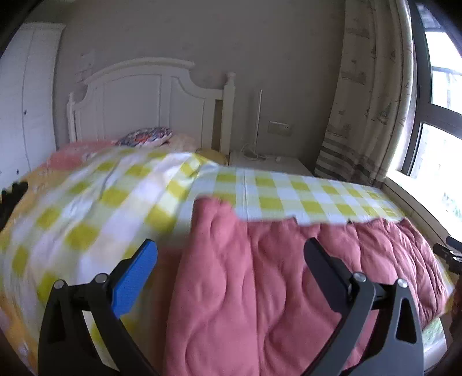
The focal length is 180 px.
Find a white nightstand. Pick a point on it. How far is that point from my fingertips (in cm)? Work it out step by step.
Where the fingertips would meet: pixel (231, 239), depth ≈ 13.1 cm
White nightstand: pixel (288, 165), depth ≈ 114.3 cm
Ahead = object depth − fingertip depth = 114.3 − 13.1 = 101.2 cm
Right of the fingertips ≈ 37.7 cm
Down from the fingertips ≈ -21.4 cm
Straight-line distance = √(ahead² + right² + down²) = √(101.2² + 37.7² + (-21.4)²) = 110.1 cm
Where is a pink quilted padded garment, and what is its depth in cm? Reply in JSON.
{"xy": [249, 308], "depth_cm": 15.9}
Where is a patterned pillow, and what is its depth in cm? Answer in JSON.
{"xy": [151, 137], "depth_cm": 97.0}
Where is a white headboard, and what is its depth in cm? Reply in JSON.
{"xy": [133, 94], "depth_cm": 108.6}
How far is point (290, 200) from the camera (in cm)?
47.2
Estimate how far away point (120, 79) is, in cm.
100.6
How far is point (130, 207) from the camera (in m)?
0.300
